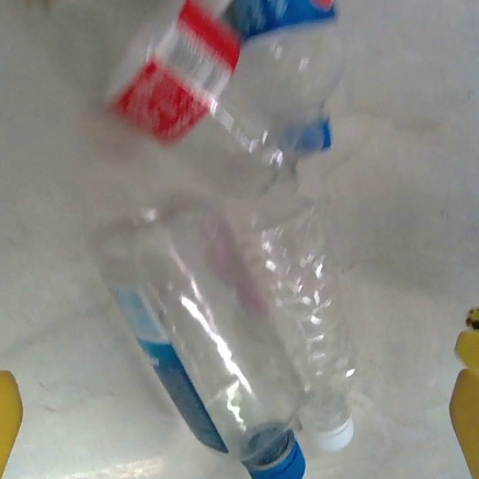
Operator: If the blue-labelled bottle at pixel column 282, row 4 stays put, which way does the blurred red-labelled bottle at pixel column 178, row 71 go to reach it, right or left?
Robot: Right.
Operator: Which vertical image direction gets the gripper out of the way of the blue-labelled bottle at pixel column 282, row 4?
Robot: Down.
Operator: Would a 8.6 cm advance of the gripper push its fingertips past the spot where they're even with the blue-labelled bottle at pixel column 282, row 4?
Robot: No.
